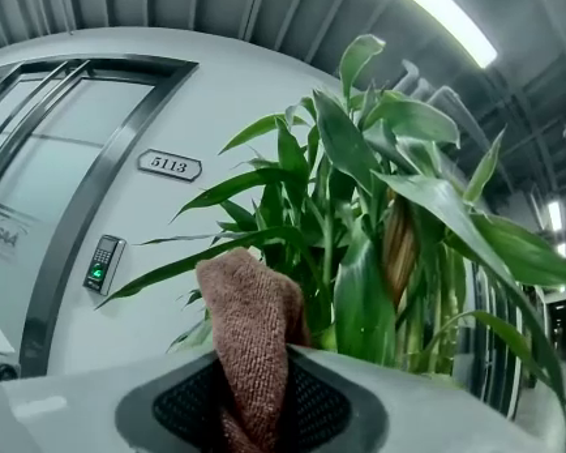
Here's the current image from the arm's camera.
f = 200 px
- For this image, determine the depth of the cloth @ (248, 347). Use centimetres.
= 5.7
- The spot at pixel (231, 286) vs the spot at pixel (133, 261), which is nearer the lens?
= spot at pixel (231, 286)
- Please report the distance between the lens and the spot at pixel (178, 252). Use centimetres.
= 57.5
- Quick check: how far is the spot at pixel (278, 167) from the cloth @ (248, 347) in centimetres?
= 26.4
